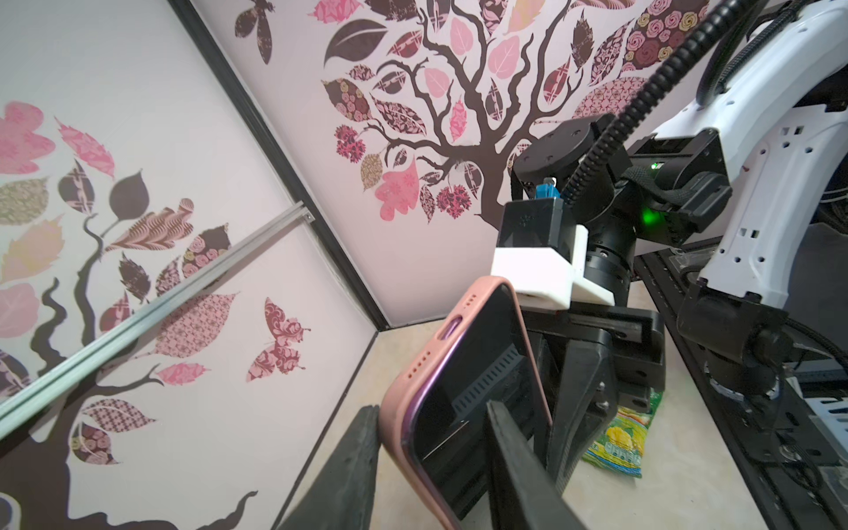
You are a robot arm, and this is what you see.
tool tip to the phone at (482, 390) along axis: 1.4 centimetres
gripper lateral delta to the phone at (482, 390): Right: 2.0 centimetres
